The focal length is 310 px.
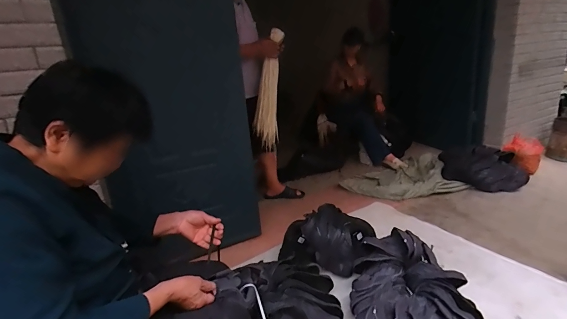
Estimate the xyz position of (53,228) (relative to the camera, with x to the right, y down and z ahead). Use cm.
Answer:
(-40.1, 11.9, 54.7)

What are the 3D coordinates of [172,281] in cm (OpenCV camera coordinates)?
(-24.7, 27.3, 70.1)

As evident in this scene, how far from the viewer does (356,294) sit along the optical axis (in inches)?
44.31

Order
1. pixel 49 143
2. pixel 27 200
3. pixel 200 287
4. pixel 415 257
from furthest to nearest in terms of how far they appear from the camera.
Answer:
pixel 415 257 > pixel 200 287 > pixel 49 143 > pixel 27 200

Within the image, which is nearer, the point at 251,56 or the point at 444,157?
the point at 251,56

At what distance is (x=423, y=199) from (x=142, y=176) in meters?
1.722

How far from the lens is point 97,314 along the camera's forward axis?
0.560m

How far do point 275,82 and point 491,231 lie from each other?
144.5 cm

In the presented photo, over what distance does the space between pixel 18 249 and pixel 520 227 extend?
6.670 ft

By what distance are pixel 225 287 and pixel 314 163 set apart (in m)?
1.959

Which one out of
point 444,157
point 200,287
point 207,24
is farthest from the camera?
point 444,157

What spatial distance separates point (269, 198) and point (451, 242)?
1193mm

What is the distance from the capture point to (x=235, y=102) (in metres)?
1.609

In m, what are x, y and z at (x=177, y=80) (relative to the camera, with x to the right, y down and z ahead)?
(-0.485, -0.359, 1.435)

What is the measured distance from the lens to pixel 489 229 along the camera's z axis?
5.542ft

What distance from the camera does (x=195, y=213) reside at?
91.1 centimetres

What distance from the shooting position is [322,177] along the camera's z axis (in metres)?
2.565

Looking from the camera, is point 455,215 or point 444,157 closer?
point 455,215

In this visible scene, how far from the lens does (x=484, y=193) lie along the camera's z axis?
2105 millimetres

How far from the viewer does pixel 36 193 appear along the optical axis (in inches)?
21.33

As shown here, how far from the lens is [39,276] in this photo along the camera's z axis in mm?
523

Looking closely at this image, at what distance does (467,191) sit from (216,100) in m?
1.750

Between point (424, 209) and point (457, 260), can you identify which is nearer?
point (457, 260)
